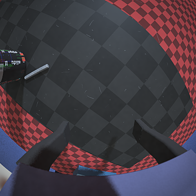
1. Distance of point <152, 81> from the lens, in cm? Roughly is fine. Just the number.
13
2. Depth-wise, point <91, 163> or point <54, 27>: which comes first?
point <54, 27>
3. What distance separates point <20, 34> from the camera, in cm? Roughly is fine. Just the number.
10
